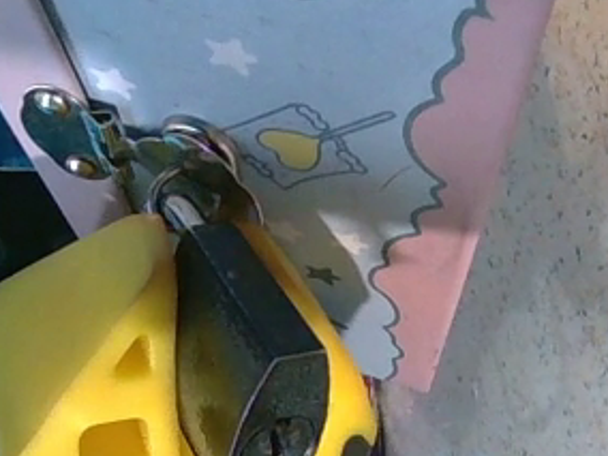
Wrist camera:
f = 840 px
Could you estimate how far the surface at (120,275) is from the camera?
11.6 cm or so.

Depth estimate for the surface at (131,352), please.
The surface at (131,352) sits about 11.5 cm away.

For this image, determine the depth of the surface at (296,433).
Roughly 11.2 cm from the viewpoint.

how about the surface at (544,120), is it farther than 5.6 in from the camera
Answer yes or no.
Yes

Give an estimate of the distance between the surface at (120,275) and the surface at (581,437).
approx 19.4 cm

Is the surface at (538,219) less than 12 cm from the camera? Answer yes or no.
No

